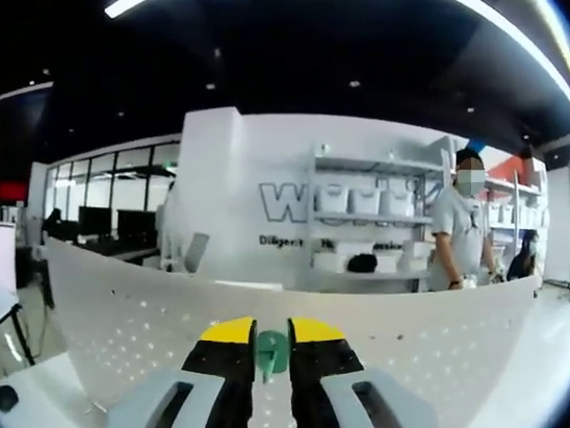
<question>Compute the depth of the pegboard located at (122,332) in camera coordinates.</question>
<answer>173 millimetres</answer>
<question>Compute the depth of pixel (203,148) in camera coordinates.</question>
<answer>2553 millimetres</answer>
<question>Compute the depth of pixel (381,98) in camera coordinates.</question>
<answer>2144 millimetres</answer>
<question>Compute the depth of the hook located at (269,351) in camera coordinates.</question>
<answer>154 millimetres</answer>
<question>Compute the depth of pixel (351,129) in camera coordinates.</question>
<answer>2616 millimetres</answer>
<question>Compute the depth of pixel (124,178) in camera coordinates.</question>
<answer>3439 millimetres</answer>
